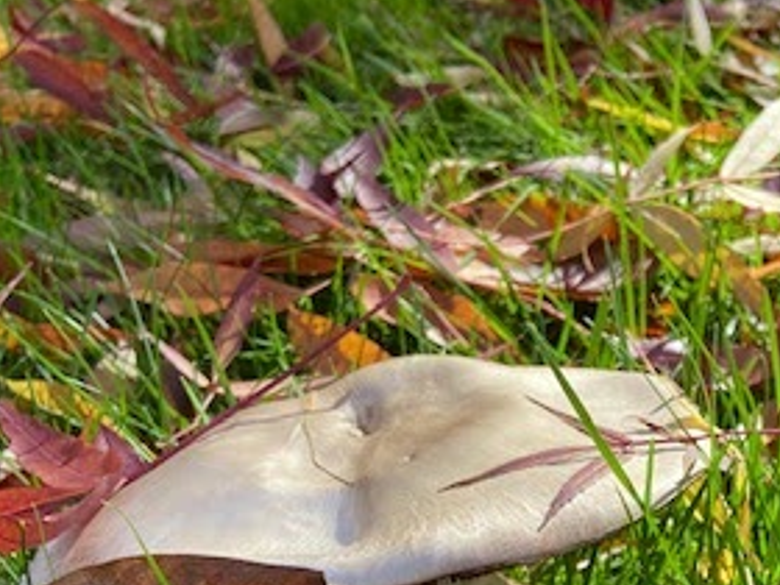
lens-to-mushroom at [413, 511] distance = 37.2 centimeters
